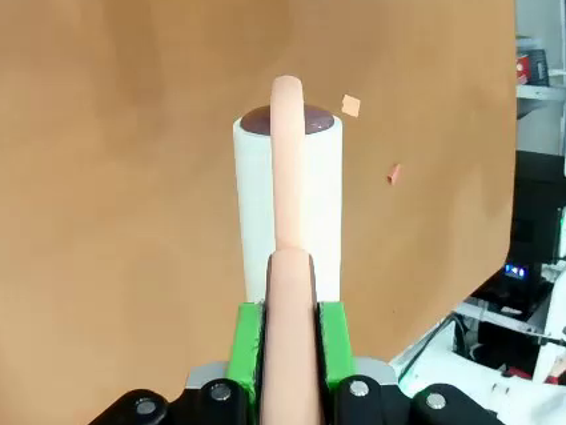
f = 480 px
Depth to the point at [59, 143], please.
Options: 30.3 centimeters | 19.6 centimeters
30.3 centimeters
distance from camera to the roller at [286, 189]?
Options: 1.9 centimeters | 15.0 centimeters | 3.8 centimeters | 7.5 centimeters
15.0 centimeters
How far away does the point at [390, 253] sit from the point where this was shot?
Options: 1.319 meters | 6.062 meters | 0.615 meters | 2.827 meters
0.615 meters
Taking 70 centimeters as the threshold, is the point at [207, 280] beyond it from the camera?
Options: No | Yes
No
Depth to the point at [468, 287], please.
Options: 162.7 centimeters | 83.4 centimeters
83.4 centimeters
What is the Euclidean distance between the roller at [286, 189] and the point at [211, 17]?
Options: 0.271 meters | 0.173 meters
0.271 meters
